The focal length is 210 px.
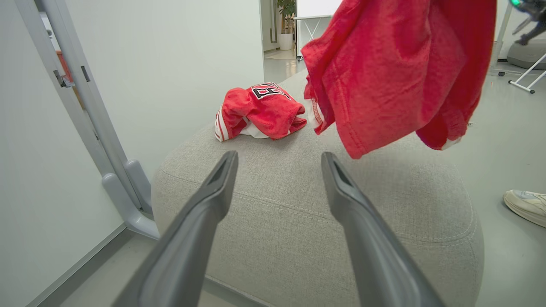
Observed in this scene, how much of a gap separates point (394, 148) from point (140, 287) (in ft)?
1.20

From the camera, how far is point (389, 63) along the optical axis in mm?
168

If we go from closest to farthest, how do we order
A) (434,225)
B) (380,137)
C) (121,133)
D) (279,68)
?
(380,137), (434,225), (121,133), (279,68)

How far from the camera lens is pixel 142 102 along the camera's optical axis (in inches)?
23.35

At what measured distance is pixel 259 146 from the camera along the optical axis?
371mm

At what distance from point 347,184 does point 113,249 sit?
76.6 centimetres

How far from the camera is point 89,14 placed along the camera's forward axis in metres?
0.44

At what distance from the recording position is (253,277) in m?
0.33

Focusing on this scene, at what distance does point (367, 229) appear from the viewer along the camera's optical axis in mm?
67

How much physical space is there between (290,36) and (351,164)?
4849 millimetres

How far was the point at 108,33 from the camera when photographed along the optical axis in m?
0.48

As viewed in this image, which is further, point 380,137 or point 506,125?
point 506,125

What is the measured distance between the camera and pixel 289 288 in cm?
30.3

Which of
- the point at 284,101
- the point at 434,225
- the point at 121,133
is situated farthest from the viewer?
the point at 121,133

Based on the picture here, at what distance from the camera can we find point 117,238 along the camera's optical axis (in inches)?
24.50

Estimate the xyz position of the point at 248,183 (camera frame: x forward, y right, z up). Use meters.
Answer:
(0.316, -0.038, -0.057)

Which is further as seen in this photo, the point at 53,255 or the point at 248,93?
the point at 53,255

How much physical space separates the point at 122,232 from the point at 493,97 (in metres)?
2.59

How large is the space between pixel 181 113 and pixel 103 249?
0.47 meters

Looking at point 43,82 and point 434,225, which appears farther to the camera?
point 43,82

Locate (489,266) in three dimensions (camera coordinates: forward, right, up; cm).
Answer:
(48.4, 53.4, -29.7)

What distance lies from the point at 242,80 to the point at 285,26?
4.11 meters

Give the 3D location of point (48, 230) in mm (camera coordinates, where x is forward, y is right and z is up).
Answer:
(421, -484, -180)
